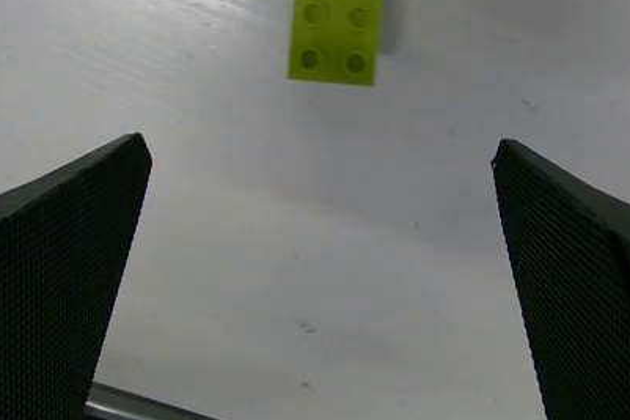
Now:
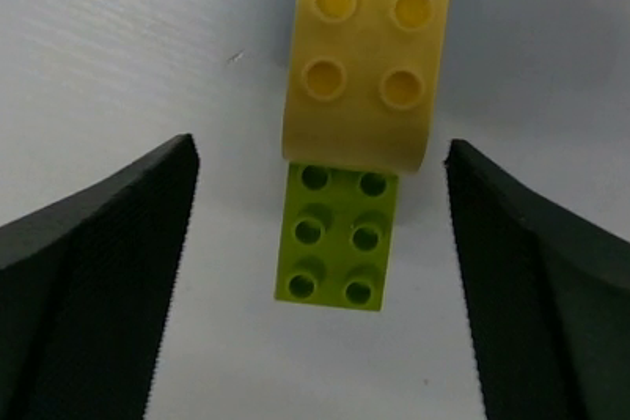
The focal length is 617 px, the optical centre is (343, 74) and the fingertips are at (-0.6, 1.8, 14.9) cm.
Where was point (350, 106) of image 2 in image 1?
out of view
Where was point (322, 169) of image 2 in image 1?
out of view
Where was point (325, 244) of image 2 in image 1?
[328, 26]
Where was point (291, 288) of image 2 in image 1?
[302, 61]
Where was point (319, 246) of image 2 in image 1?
[323, 27]
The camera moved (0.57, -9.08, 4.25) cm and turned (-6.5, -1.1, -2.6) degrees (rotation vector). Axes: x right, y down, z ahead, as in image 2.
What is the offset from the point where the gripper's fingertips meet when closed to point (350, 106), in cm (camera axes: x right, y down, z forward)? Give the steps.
Match in image 1: out of view, so can't triangulate
Depth by eye: about 13.0 cm
Right of the camera = (x - centre x) * depth / focal length = (350 - 343) * 13.0 / 617 = 0.1 cm
Down from the camera = (y - centre y) * depth / focal length = (106 - 74) * 13.0 / 617 = 0.7 cm
Offset = (right, down, depth) - fingertips = (0.1, 0.7, 13.0) - (-0.6, 1.8, 14.9) = (0.7, -1.1, -1.9) cm
Between the fingers? no
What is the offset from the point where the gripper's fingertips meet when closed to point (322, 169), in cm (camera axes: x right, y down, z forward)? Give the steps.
Match in image 1: out of view, so can't triangulate
Depth by eye: about 16.6 cm
Right of the camera = (x - centre x) * depth / focal length = (322 - 343) * 16.6 / 617 = -0.6 cm
Down from the camera = (y - centre y) * depth / focal length = (169 - 74) * 16.6 / 617 = 2.6 cm
Offset = (right, down, depth) - fingertips = (-0.6, 2.6, 16.6) - (-0.6, 1.8, 14.9) = (0.0, 0.8, 1.7) cm
Between the fingers? maybe
